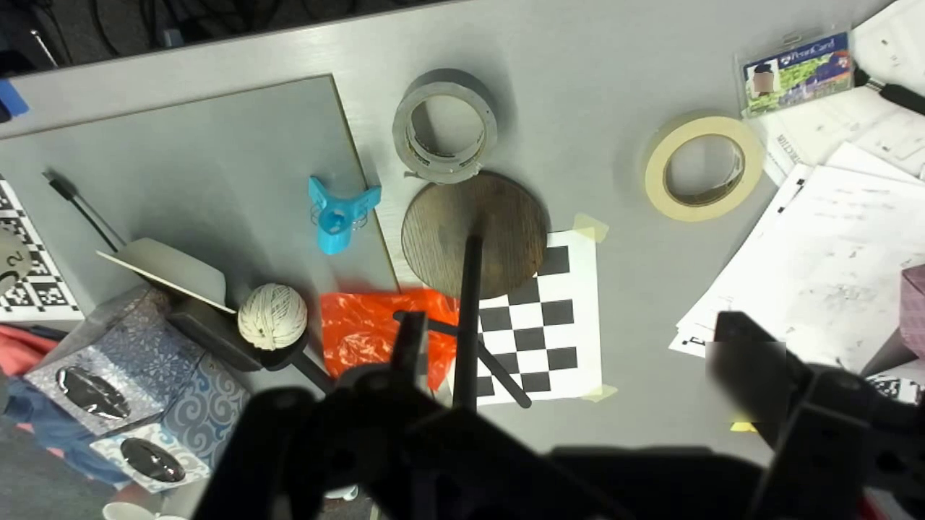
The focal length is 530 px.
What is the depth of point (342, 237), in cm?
51.8
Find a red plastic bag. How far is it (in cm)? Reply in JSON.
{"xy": [358, 322], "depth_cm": 68.6}
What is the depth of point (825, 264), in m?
0.630
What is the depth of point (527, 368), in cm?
75.6
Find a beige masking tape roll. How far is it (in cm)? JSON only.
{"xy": [691, 208], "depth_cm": 57.2}
